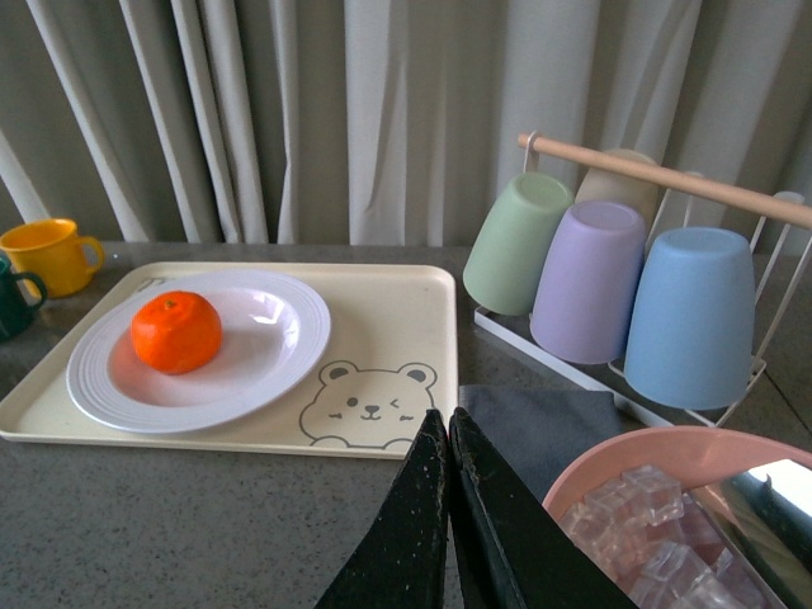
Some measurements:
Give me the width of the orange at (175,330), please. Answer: Around 7.3 centimetres, I'd say.
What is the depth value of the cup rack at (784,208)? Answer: Around 32.1 centimetres.
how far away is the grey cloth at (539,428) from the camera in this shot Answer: Approximately 37.3 centimetres.
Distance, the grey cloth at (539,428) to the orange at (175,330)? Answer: Looks like 30.3 centimetres.
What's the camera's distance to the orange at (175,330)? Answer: That's 42.0 centimetres.
